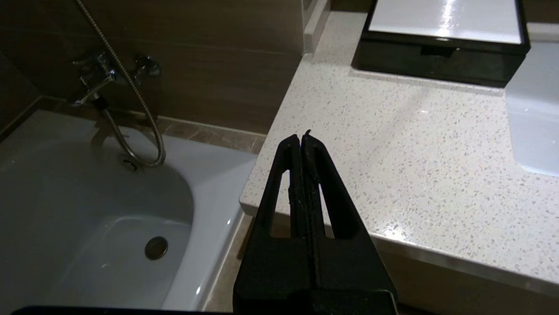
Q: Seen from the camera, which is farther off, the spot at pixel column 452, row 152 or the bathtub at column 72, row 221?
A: I'd go with the bathtub at column 72, row 221.
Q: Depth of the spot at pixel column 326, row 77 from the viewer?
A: Around 500 millimetres.
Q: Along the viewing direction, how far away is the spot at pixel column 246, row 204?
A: The camera is 379 millimetres from the spot at pixel column 246, row 204.
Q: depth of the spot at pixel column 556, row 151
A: The camera is 374 millimetres from the spot at pixel column 556, row 151.
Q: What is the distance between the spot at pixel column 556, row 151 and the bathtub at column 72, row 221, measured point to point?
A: Somewhere around 1091 millimetres.
